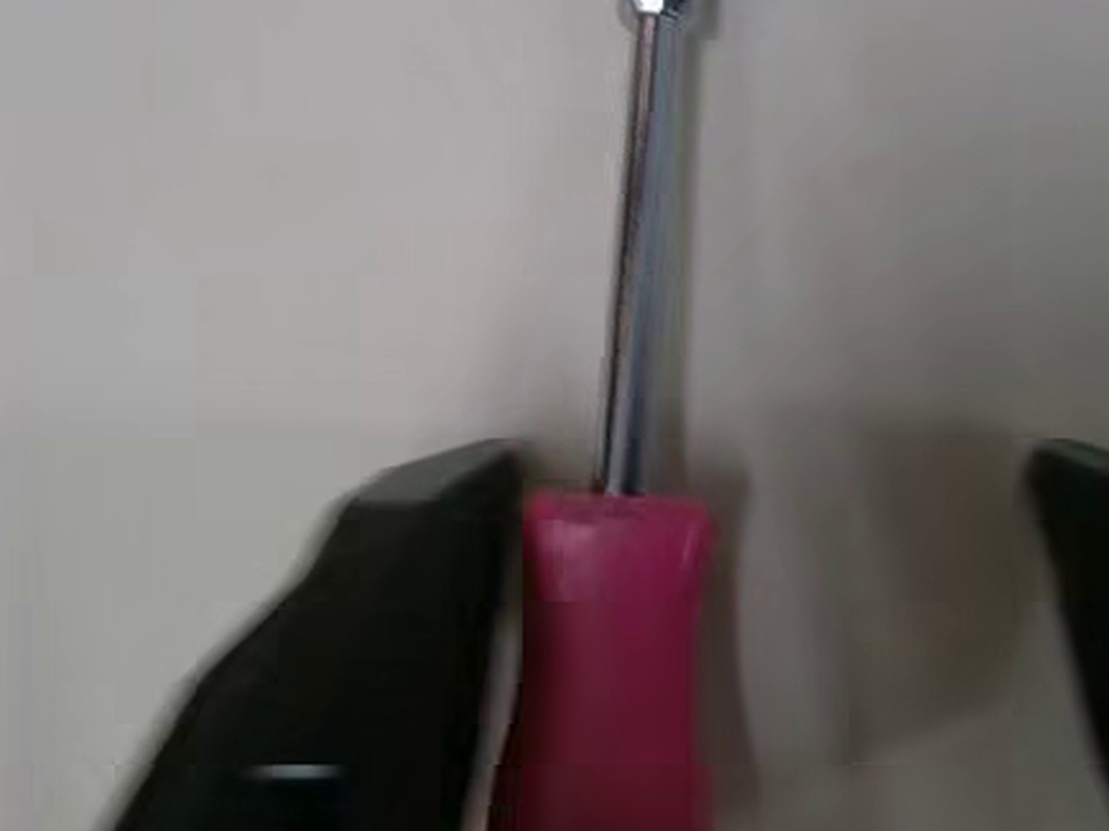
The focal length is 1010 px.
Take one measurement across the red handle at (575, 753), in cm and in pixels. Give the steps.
True span ≈ 1.7 cm
Opposite edges: (505, 751), (699, 757)
Span in pixels = √((699 - 505)² + (757 - 751)²) = 194 px
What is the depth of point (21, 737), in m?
0.097
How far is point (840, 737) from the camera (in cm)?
9.4
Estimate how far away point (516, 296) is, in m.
0.105
